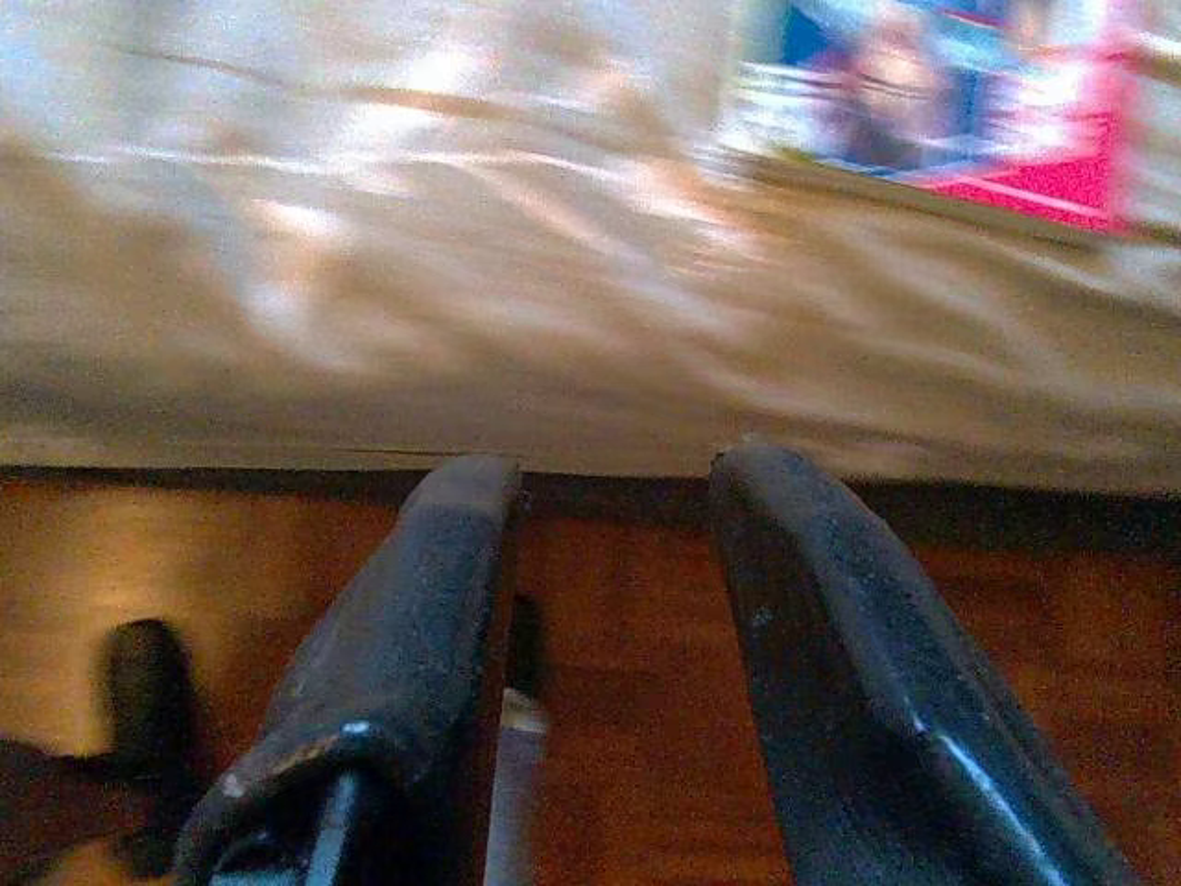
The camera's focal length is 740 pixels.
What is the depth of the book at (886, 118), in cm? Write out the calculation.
Real size ~ 14.6 cm
Edge pixels: (722, 118), (1128, 118)
Size in pixels = 1128 - 722 = 406 px
Depth = focal length * real size / size in pixels = 740 * 14.6 / 406 = 26.6 cm
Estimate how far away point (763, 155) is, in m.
0.26
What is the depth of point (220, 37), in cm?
25.2
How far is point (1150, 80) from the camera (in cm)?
26.2
